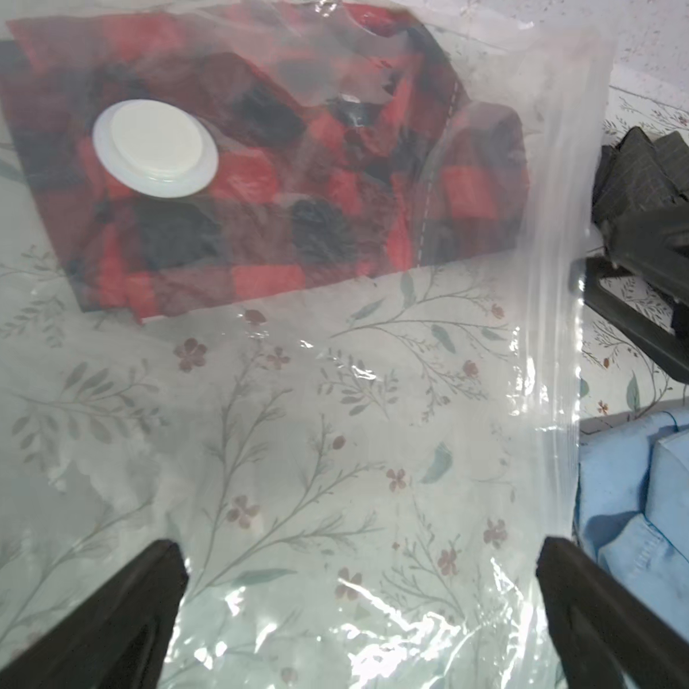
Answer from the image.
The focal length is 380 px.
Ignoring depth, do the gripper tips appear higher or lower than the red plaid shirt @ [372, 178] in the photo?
The gripper tips are lower in the photo.

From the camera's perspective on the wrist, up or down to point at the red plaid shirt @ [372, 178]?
Up from the camera's view.

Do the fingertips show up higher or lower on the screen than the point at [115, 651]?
In the image, the fingertips appear higher than the point at [115, 651].

